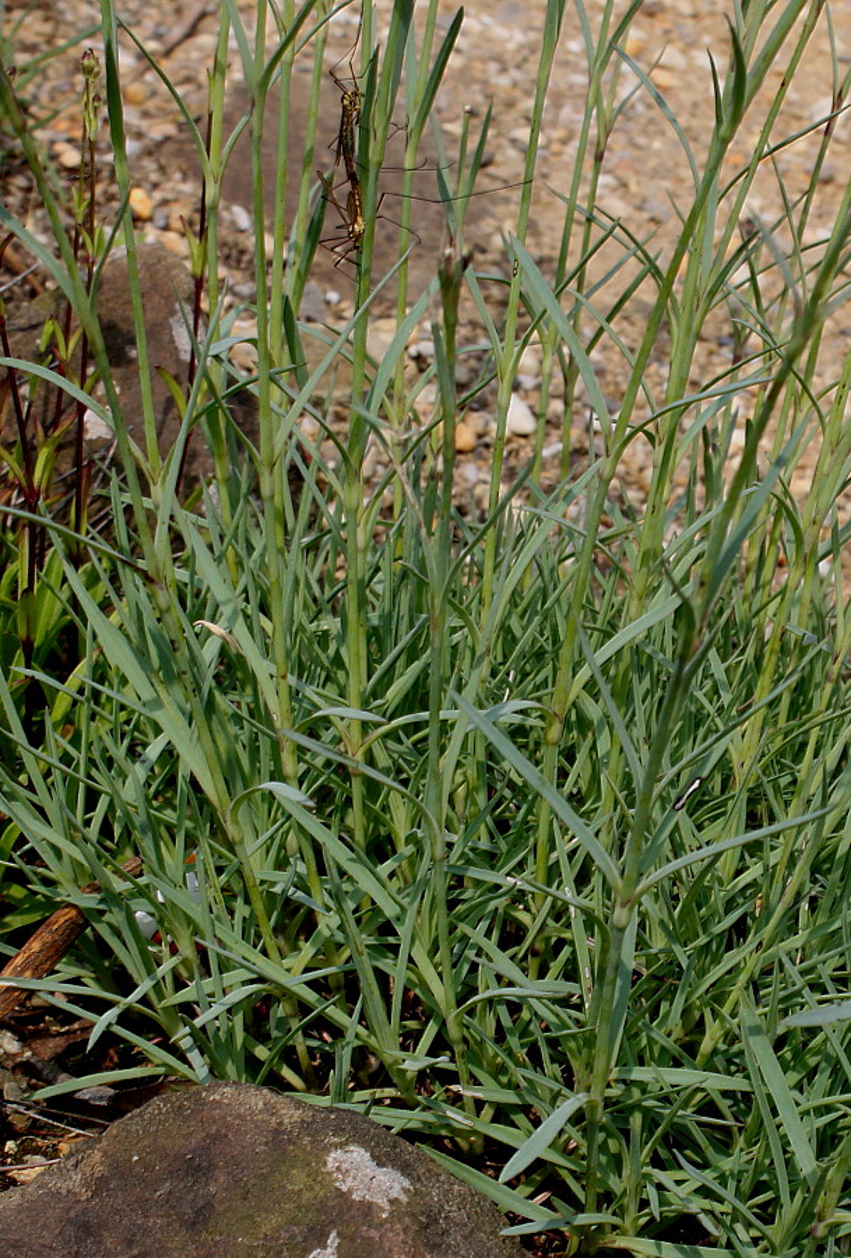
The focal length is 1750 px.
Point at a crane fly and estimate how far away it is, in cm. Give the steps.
Pixel: (352, 175)
Edge pixels: (338, 63), (358, 248)
Span in pixels = √((358 - 338)² + (248 - 63)²) = 186 px
Physical span ≈ 3.4 cm
Distance from the camera = focal length · physical span / span in pixels = 1750 · 3.4 / 186 = 32.0 cm
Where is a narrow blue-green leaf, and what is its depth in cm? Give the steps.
Pixel: (545, 791)
Edge pixels: (459, 695), (619, 885)
Span in pixels = √((619 - 459)² + (885 - 695)²) = 248 px
Physical span ≈ 3.9 cm
Distance from the camera = focal length · physical span / span in pixels = 1750 · 3.9 / 248 = 27.5 cm
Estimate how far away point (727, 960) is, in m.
0.343
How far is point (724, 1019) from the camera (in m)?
0.339
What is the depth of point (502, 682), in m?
0.400
